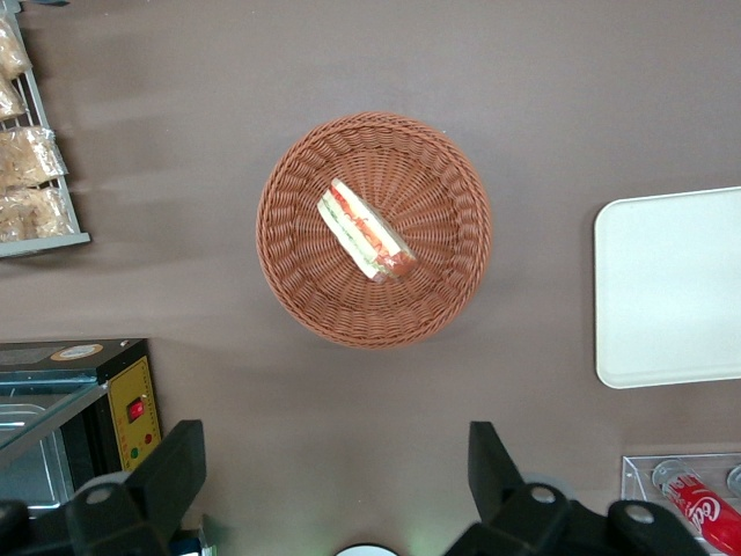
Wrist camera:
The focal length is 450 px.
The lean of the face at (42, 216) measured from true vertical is 78 deg.
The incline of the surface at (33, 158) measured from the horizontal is 11 deg.
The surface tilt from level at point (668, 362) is 0 deg.
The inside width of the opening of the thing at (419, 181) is 10.8 inches.
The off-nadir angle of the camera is 12 deg.
